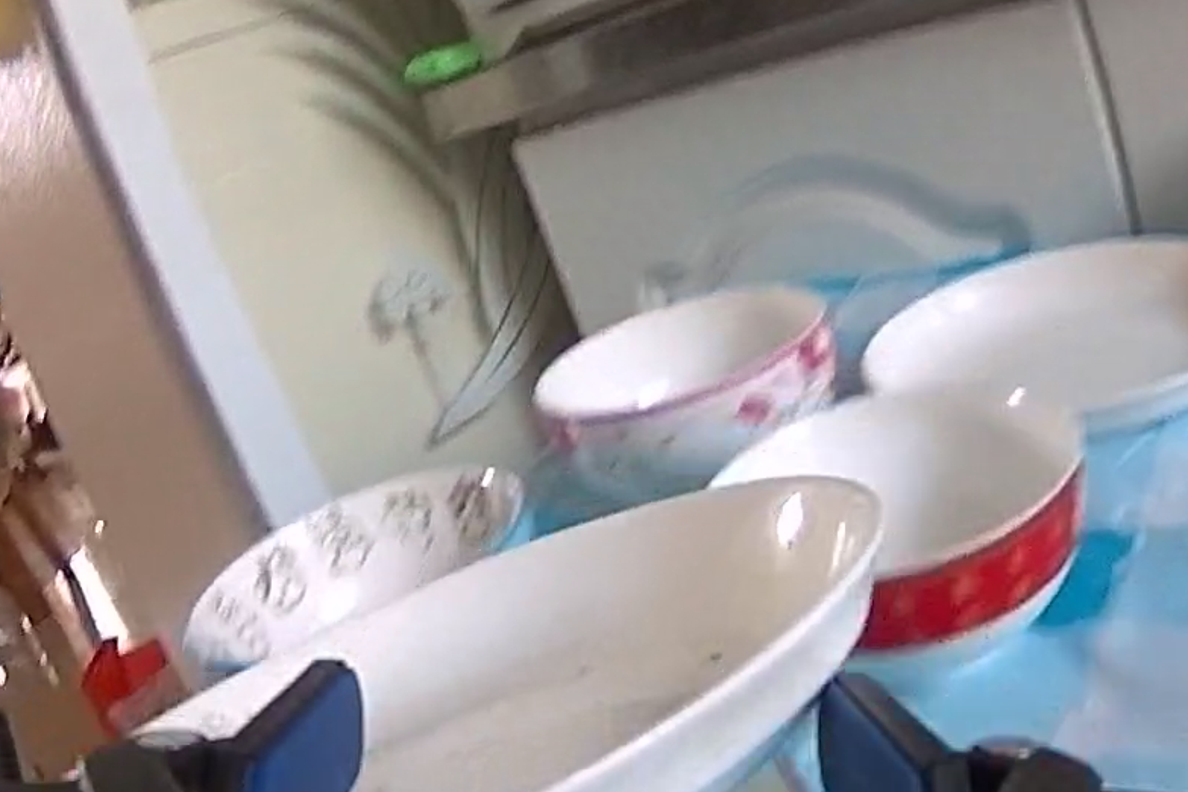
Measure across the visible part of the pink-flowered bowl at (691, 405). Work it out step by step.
Actual size ~ 11.0 cm
Edges: (565, 449), (828, 325)
Size in pixels = sqrt((828 - 565)**2 + (449 - 325)**2) = 291 px
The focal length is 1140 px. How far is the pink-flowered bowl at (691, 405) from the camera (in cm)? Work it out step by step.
Depth = focal length * actual size / size in pixels = 1140 * 11.0 / 291 = 43.1 cm
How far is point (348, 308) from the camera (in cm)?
75.4
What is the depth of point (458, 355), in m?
0.825
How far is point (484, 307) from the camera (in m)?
0.835
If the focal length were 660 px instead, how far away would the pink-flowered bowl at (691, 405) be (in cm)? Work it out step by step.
Depth = focal length * actual size / size in pixels = 660 * 11.0 / 291 = 24.9 cm
